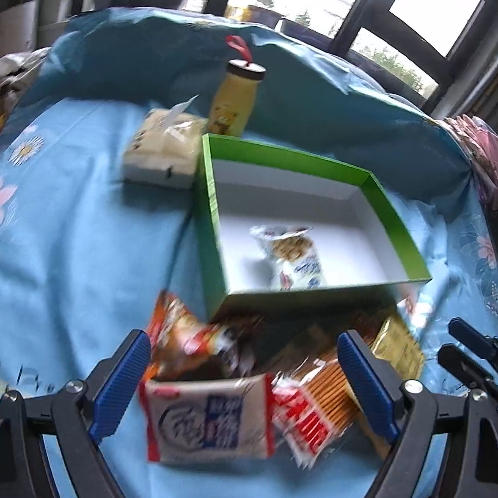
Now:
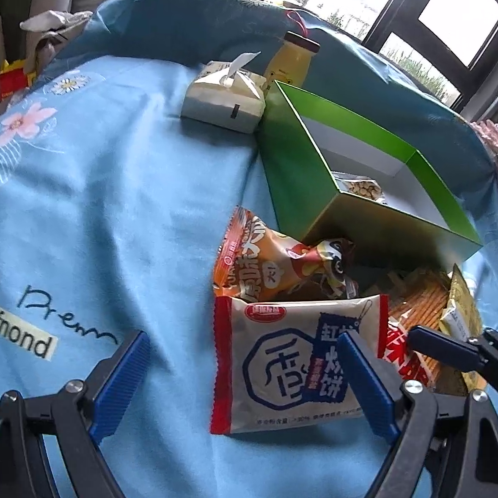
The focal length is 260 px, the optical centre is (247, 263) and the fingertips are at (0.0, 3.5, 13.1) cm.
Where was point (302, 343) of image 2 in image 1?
[196, 413]
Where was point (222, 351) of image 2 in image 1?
[147, 412]
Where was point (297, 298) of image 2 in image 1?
[197, 377]
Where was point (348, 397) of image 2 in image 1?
[240, 446]
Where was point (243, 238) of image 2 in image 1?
[162, 324]
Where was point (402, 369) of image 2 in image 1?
[298, 424]
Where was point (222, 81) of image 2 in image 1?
[155, 142]
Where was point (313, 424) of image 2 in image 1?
[215, 462]
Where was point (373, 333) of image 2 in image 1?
[259, 404]
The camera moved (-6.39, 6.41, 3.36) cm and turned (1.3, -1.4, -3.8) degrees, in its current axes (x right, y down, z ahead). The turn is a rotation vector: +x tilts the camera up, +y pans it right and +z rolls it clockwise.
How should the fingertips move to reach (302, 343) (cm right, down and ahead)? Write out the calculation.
Match in image 1: (196, 413)
Lens distortion: too large to triangulate
Estimated depth: about 11.9 cm
Right of the camera: about 2.7 cm
Down from the camera: about 3.9 cm
From the fingertips = (right, down, depth) - fingertips = (2.7, 3.9, 11.9) - (0.0, 3.5, 13.1) = (2.7, 0.4, -1.2) cm
If I closed now, would that point be between the fingertips? maybe
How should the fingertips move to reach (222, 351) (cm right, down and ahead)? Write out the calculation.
Match in image 1: (147, 412)
Lens distortion: too large to triangulate
Estimated depth: about 12.0 cm
Right of the camera = (x - centre x) * depth / focal length = (222 - 247) * 12.0 / 260 = -1.2 cm
Down from the camera = (y - centre y) * depth / focal length = (351 - 263) * 12.0 / 260 = 4.1 cm
From the fingertips = (right, down, depth) - fingertips = (-1.2, 4.1, 12.0) - (0.0, 3.5, 13.1) = (-1.2, 0.6, -1.1) cm
If I closed now, would that point be between the fingertips? yes
